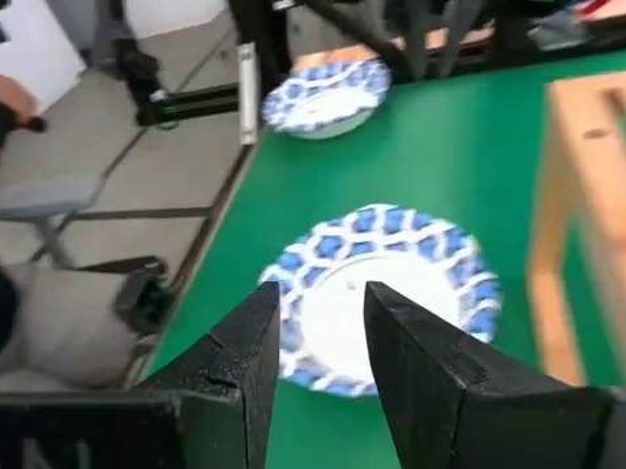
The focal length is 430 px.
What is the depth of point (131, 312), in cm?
38.1
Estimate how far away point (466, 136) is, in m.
0.503
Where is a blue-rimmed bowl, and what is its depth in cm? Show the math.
Location: (329, 95)
Endpoints: (262, 116), (389, 86)
Size in the image = √((389 - 262)² + (116 - 86)²) = 130 px
Real size ≈ 18.5 cm
Depth = focal length · real size / size in the image = 430 · 18.5 / 130 = 61.2 cm
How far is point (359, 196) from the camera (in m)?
0.480
